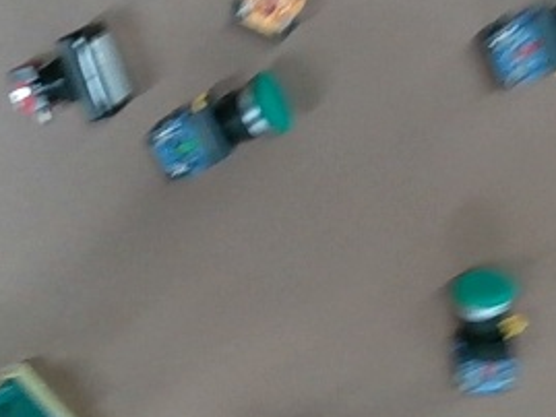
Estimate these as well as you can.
If you measured straight from the spot at pixel (497, 124) to the spot at pixel (340, 312) with a ruler, what would you get in cm? A rough figure will do. Digits only.
16
Compute the depth of the spot at pixel (383, 413) in camera coordinates. Answer in cm. A rough figure will do. Digits only.
56
Let me know the depth of the spot at pixel (75, 27). Answer in cm. A rough figure will do. Digits only.
46
The spot at pixel (104, 265) to the spot at pixel (383, 413), how far in cm? A rough figure will do. Digits only.
22
What's the distance to the spot at pixel (340, 312) from the camera position in cm? A rough figure will do. Digits only.
53
Compute the depth of the spot at pixel (259, 178) in camera coordinates. Answer in cm. A rough figure will do. Digits only.
50
